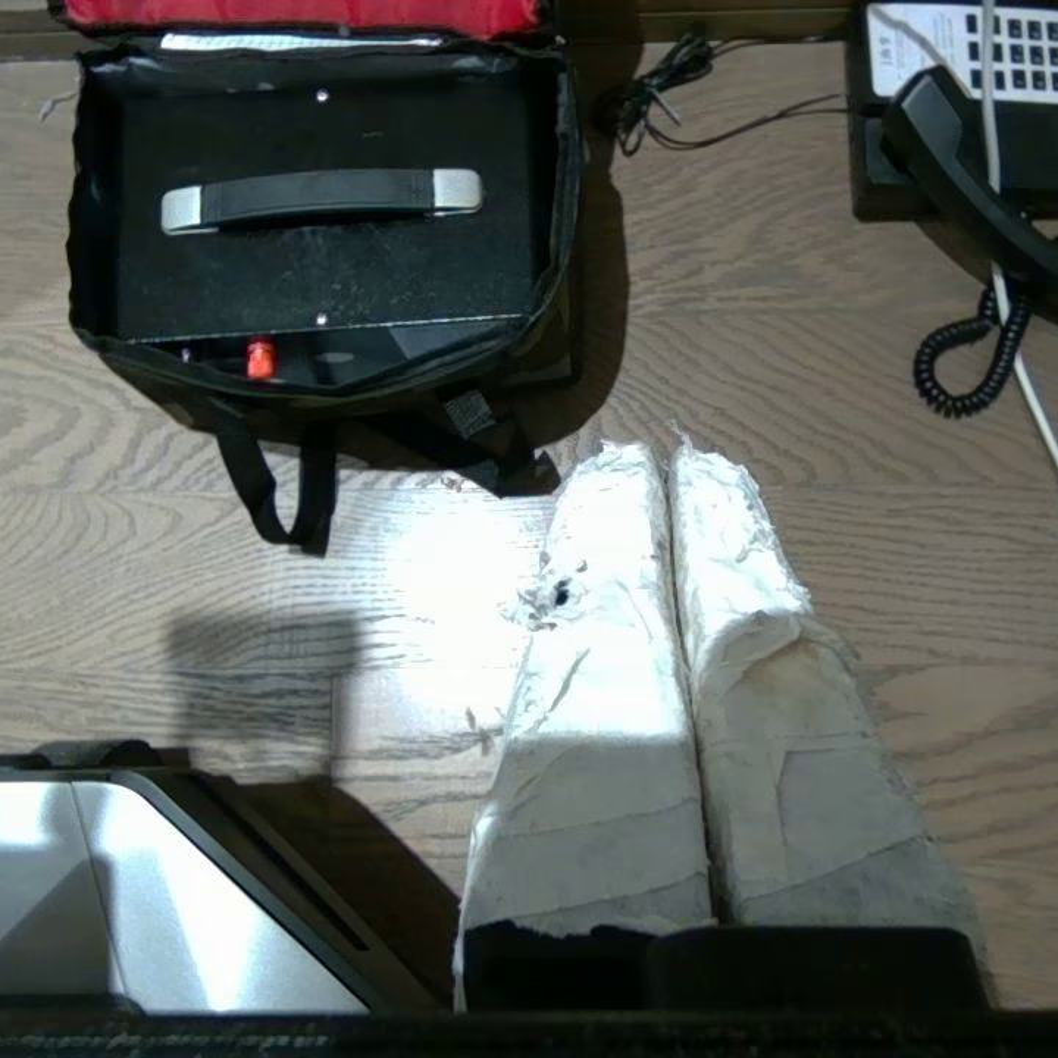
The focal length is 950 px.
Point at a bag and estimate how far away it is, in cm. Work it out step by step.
Location: (363, 306)
Opposite edges: (71, 276), (569, 276)
Apparent span = 569 - 71 = 498 px
Physical span: about 30.4 cm
Depth = focal length * physical span / apparent span = 950 * 30.4 / 498 = 58.0 cm
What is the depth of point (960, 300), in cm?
72.5
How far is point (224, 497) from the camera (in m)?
0.716
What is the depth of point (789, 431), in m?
0.712
